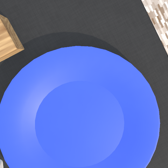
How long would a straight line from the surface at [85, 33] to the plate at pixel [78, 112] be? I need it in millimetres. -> ~115 millimetres
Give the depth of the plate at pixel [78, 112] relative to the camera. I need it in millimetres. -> ~336 millimetres
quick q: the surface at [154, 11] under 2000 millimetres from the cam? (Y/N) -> Y
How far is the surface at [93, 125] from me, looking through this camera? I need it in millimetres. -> ~340 millimetres
